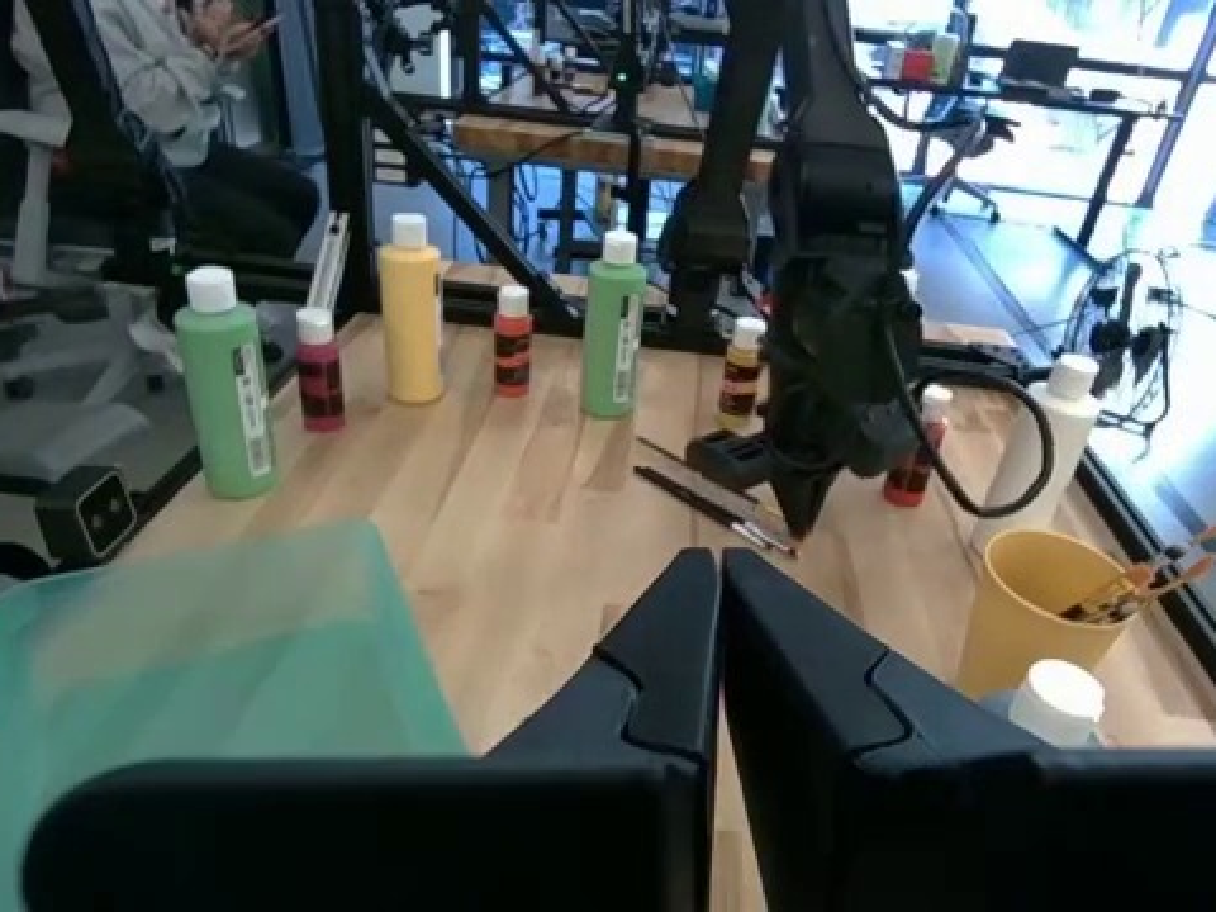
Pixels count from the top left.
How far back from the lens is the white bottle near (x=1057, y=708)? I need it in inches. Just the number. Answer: 14.5
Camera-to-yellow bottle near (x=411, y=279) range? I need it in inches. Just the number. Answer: 26.4
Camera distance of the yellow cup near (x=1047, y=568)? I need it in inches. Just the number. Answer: 18.8
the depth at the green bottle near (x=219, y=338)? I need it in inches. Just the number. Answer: 21.1
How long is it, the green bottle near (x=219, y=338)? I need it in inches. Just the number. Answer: 6.4
